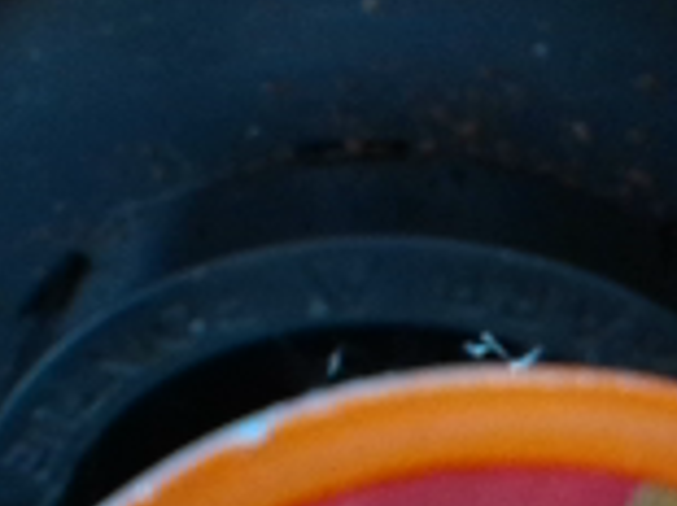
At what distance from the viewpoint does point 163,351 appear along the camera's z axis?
0.265ft

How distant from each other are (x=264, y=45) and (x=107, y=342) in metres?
0.02

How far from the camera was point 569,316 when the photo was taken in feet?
0.25

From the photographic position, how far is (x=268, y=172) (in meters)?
0.08

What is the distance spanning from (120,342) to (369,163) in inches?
0.73

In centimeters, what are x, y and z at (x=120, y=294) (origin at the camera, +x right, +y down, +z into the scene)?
(-1.3, 0.3, 8.2)

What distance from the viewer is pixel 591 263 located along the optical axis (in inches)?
3.02

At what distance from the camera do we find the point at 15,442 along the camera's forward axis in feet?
0.28

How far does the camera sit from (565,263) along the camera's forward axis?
0.08 metres

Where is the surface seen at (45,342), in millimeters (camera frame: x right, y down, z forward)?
(-19, 6, 86)

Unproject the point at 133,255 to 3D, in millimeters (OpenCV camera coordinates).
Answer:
(-13, 0, 84)

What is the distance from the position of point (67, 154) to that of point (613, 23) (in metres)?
0.03

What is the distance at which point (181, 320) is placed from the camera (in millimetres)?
80

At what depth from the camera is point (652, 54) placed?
0.251ft

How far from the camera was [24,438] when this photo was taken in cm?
8.6

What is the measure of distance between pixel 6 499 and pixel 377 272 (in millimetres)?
32

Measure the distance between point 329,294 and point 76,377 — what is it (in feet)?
0.06
